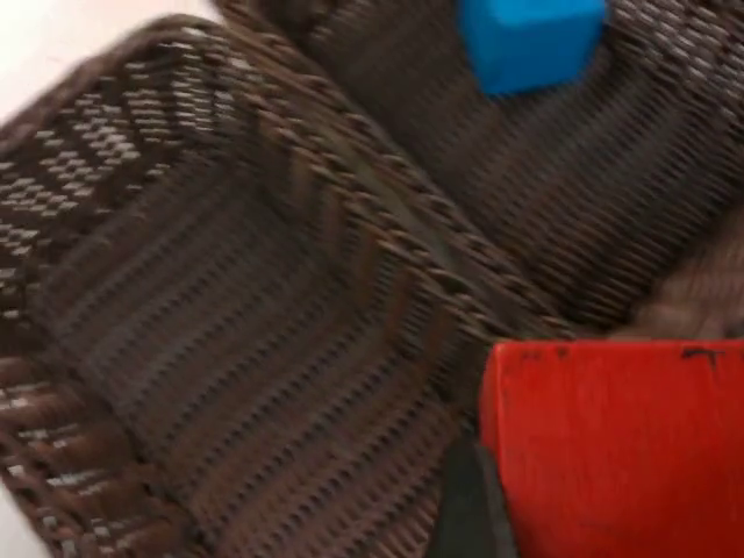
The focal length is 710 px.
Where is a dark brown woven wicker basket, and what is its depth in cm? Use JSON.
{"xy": [593, 179], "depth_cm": 34.5}
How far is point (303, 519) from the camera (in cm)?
31.0
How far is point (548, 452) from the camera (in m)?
0.107
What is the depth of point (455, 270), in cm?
28.5
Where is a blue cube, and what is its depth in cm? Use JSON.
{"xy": [526, 45], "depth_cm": 32.4}
